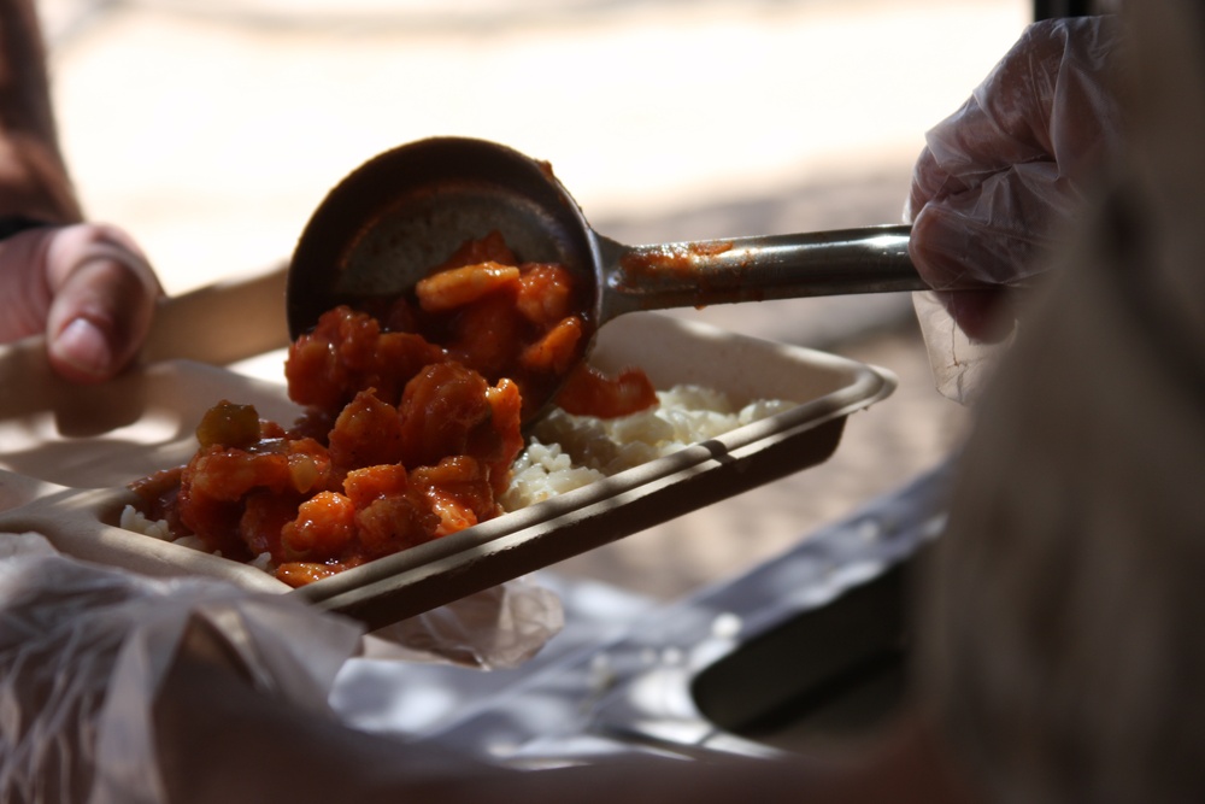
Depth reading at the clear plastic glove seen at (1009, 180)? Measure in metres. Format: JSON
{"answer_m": 0.638}
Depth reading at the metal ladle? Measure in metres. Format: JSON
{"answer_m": 0.662}
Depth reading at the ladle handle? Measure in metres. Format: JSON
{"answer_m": 0.632}
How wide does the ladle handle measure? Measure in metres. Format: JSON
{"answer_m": 0.020}
